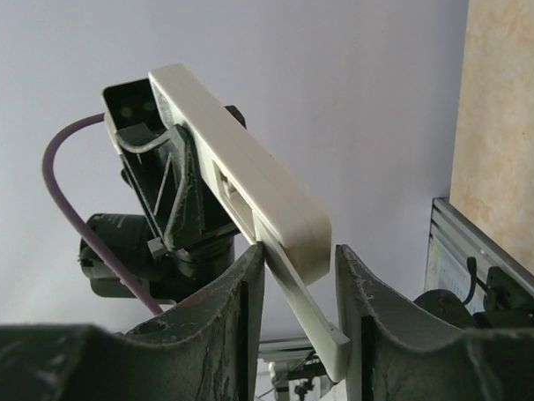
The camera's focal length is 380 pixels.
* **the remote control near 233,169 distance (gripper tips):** 4 cm.
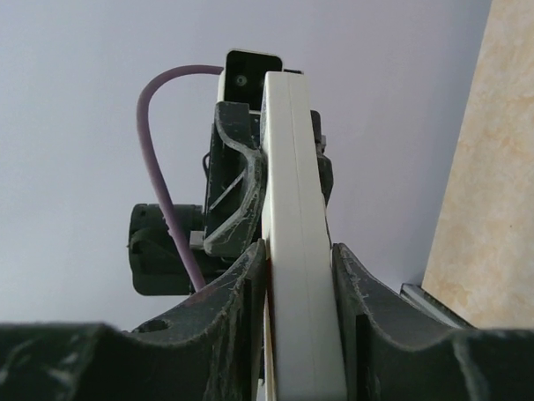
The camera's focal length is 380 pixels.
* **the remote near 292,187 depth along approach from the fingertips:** 1 cm.
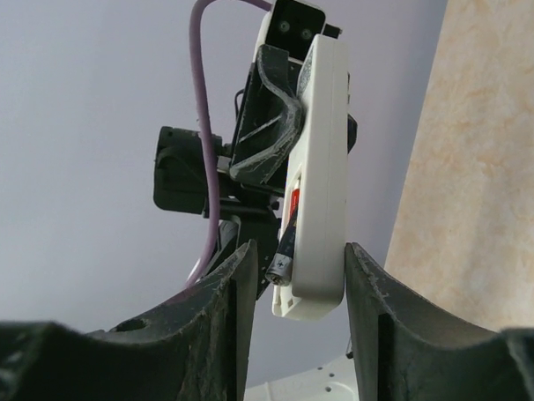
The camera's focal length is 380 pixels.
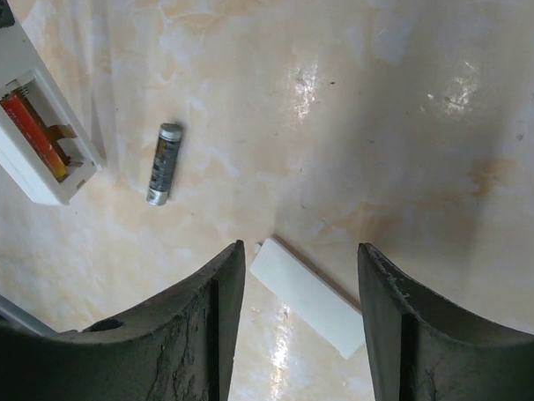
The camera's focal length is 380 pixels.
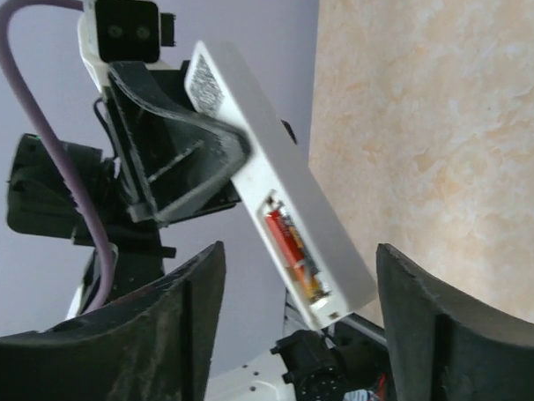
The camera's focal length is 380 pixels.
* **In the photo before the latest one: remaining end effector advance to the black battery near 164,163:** 5 cm.
